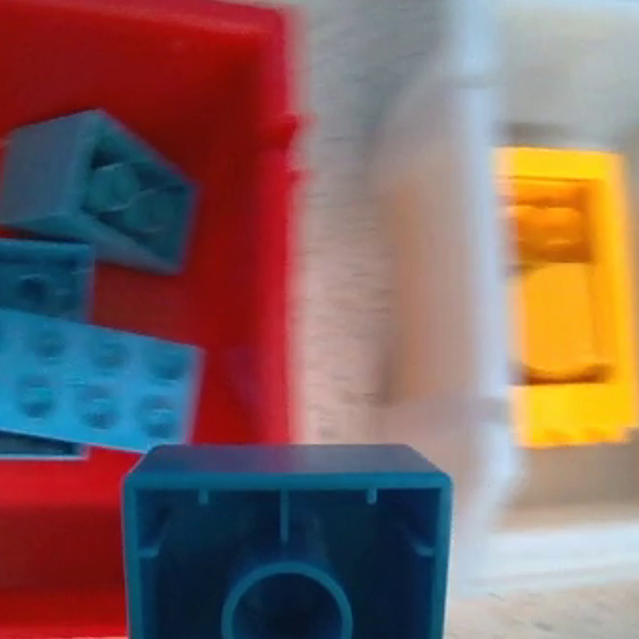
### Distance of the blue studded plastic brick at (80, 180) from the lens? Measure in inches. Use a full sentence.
The estimated depth of the blue studded plastic brick at (80, 180) from the camera is 8 in.

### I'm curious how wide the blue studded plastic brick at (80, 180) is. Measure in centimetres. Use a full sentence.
The blue studded plastic brick at (80, 180) is approximately 3 cm in width.

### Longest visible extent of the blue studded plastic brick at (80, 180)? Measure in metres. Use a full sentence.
Tip to tip, the blue studded plastic brick at (80, 180) measures about 0.06 m.

